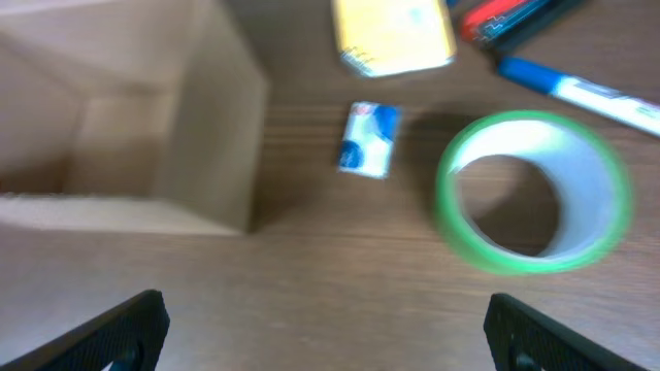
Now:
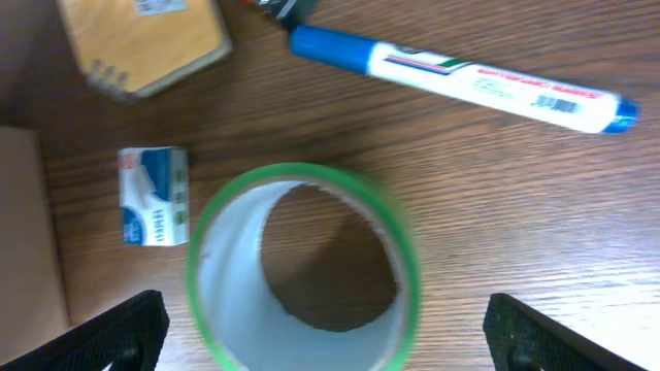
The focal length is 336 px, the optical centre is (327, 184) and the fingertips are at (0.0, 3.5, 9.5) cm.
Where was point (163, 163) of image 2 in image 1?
[393, 116]
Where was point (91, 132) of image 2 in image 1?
[317, 92]
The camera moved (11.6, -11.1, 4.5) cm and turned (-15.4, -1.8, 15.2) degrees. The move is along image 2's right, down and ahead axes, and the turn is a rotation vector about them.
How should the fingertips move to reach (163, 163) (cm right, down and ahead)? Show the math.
Match in image 1: (393, 116)
Lens distortion: small
With the camera's turn undone = (393, 116) rotated by (15.4, 1.8, -15.2) degrees = (376, -5)
Shift in x = 376 - 163 = 213 px
Pixels from centre = 376 - 327 = 49 px
Depth = (focal length * move right - pixels from centre * move ahead) / shift = (336 * 11.6 - 49 * 4.5) / 213 = (3897.6 - 220.5) / 213 = 3677.1 / 213 = 17.3 cm
Right of the camera = (x - centre x) * depth / focal length = (163 - 327) * 17.3 / 336 = -8.4 cm
Down from the camera = (y - centre y) * depth / focal length = (163 - 184) * 17.3 / 336 = -1.1 cm
Offset = (right, down, depth) - fingertips = (-8.4, -1.1, 17.3) - (0.0, 3.5, 9.5) = (-8.4, -4.6, 7.8) cm
Between the fingers? no
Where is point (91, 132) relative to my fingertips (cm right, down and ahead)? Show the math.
Match in image 1: (317, 92)
Lens distortion: small
With the camera's turn undone = (317, 92) rotated by (15.4, 1.8, -15.2) degrees = (287, -9)
Shift in x = 287 - 91 = 196 px
Pixels from centre = 287 - 327 = -40 px
Depth = (focal length * move right - pixels from centre * move ahead) / shift = (336 * 11.6 - (-40) * 4.5) / 196 = (3897.6 - (-180)) / 196 = 4077.6 / 196 = 20.8 cm
Right of the camera: about -14.8 cm
Down from the camera: about -3.3 cm
Offset = (right, down, depth) - fingertips = (-14.8, -3.3, 20.8) - (0.0, 3.5, 9.5) = (-14.8, -6.8, 11.3) cm
Between the fingers? no
